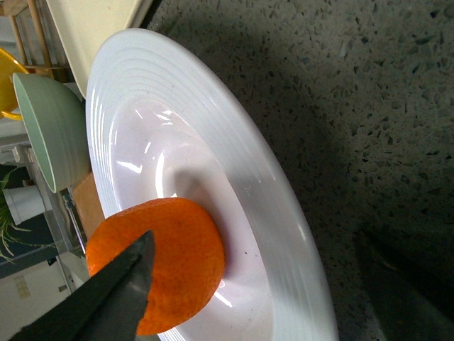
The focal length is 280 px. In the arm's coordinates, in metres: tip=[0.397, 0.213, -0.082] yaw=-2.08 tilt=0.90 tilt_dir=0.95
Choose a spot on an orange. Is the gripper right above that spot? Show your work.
Orange: at (189, 264)
Spot straight below the gripper: (296, 213)
Gap right in the image: about -0.033 m
Gap up in the image: about -0.033 m
Image right, in the arm's axes = (cos(yaw), sin(yaw)) = (cos(-2.08), sin(-2.08)) = (-0.487, -0.873)
Image up, in the arm's axes = (-sin(yaw), cos(yaw)) = (0.873, -0.487)
Move = gap right * image right + gap up * image up = -0.033 * (-0.487, -0.873) + (-0.033) * (0.873, -0.487) = (-0.013, 0.045) m
Target = tip + move = (0.397, 0.213) + (-0.013, 0.045) = (0.384, 0.258) m
Distance to move = sqrt((-0.013)^2 + 0.045^2) = 0.047 m
Lined up (within 0.02 m)? 0.047 >= 0.02, so no
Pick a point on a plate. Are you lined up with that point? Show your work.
Plate: at (171, 134)
Spot straight below the gripper: (296, 213)
Gap right in the image: about -0.083 m
Gap up in the image: about 0.014 m
Image right, in the arm's axes = (cos(yaw), sin(yaw)) = (cos(-2.08), sin(-2.08)) = (-0.487, -0.873)
Image up, in the arm's axes = (-sin(yaw), cos(yaw)) = (0.873, -0.487)
Move = gap right * image right + gap up * image up = -0.083 * (-0.487, -0.873) + 0.014 * (0.873, -0.487) = (0.053, 0.066) m
Target = tip + move = (0.397, 0.213) + (0.053, 0.066) = (0.450, 0.279) m
Distance to move = sqrt(0.053^2 + 0.066^2) = 0.085 m
Lined up (within 0.02 m)? 0.085 >= 0.02, so no
